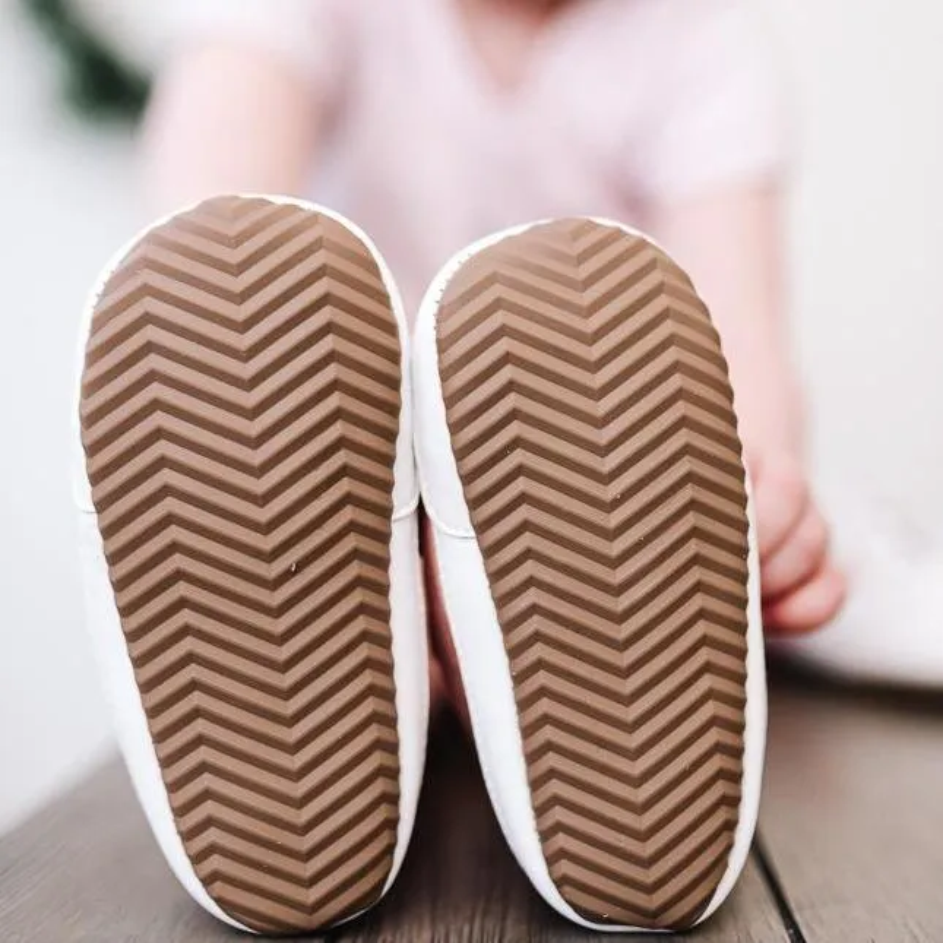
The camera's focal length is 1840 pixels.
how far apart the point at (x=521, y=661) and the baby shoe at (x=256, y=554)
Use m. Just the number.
0.047
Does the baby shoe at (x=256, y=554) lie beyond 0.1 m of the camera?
yes
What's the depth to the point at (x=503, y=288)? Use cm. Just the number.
30.0
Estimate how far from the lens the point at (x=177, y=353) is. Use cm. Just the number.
29.6
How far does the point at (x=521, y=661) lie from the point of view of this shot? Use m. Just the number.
0.303
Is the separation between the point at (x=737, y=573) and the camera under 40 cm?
yes
